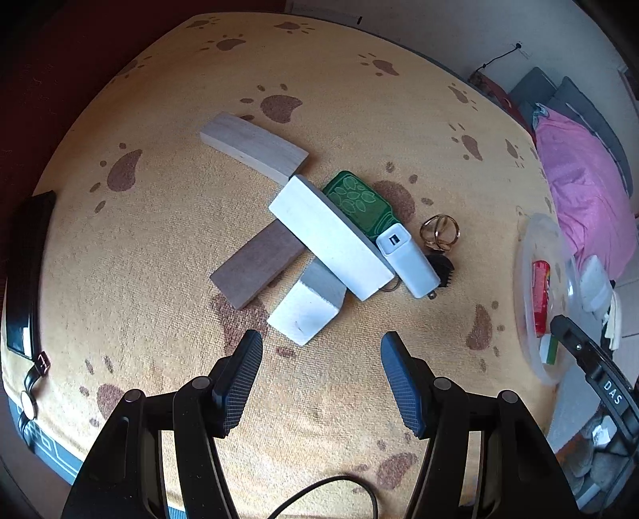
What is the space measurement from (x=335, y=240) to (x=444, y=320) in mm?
119

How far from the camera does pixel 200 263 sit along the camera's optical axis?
0.155 metres

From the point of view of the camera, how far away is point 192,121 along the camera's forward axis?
0.174 meters

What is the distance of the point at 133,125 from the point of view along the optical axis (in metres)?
0.160

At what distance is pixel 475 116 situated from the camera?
0.922ft

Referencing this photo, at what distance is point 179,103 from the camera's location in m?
0.175

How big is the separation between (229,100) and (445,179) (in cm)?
23.3

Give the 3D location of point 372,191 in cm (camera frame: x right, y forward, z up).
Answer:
(3.9, 17.5, 6.0)

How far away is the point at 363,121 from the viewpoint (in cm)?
21.4

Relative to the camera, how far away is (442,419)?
58 mm

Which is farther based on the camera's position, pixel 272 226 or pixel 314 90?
pixel 314 90

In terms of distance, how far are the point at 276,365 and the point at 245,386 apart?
0.210 feet

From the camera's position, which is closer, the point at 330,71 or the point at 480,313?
the point at 480,313

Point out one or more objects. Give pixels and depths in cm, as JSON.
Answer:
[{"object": "wooden blocks", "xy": [328, 236], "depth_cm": 15.4}]

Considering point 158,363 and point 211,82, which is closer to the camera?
point 158,363

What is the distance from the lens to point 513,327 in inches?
8.22

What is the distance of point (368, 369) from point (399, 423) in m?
0.058

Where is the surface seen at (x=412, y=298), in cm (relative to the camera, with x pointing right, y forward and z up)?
(7.3, 18.4, -2.2)
